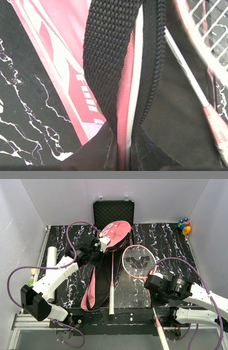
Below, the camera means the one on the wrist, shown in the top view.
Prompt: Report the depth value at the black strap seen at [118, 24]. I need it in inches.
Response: 3.7 inches

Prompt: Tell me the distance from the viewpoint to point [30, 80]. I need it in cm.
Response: 33.5 centimeters

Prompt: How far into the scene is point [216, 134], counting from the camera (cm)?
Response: 31.9 centimeters

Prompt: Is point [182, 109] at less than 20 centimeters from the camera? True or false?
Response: False

